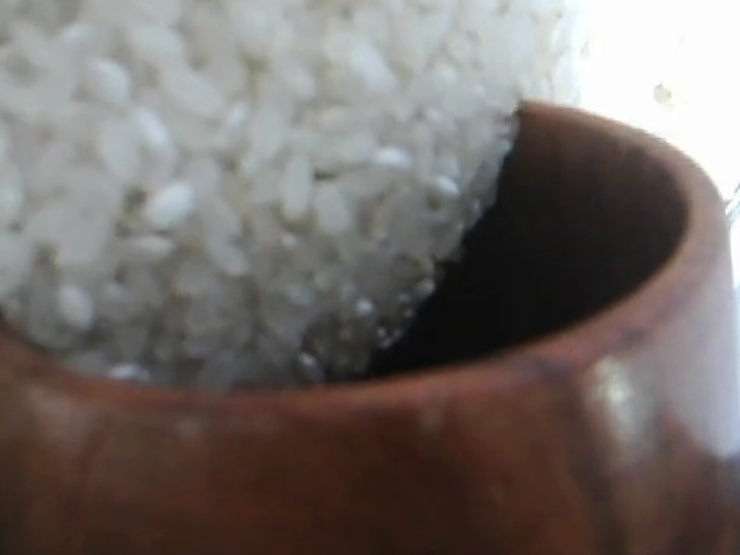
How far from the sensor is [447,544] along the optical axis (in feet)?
0.199

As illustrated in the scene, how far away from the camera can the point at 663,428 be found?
66 mm

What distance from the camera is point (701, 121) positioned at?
0.151m

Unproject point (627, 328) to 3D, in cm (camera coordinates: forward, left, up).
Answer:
(6.4, -2.1, -0.4)

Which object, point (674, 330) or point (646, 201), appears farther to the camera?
point (646, 201)

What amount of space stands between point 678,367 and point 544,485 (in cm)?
1.6

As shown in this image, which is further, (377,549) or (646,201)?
(646,201)

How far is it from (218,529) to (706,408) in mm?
43

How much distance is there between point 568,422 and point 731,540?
3.0 cm

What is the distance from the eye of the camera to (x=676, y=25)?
122 millimetres

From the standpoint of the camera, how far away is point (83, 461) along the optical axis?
62 mm

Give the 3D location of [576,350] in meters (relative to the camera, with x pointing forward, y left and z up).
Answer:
(0.061, -0.016, -0.006)

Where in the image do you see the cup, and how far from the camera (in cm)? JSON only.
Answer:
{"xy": [331, 518], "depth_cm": 5.9}

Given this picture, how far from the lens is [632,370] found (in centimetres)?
6.3

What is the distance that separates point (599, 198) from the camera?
9.8 cm

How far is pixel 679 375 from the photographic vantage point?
6.7cm

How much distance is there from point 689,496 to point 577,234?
4.2cm
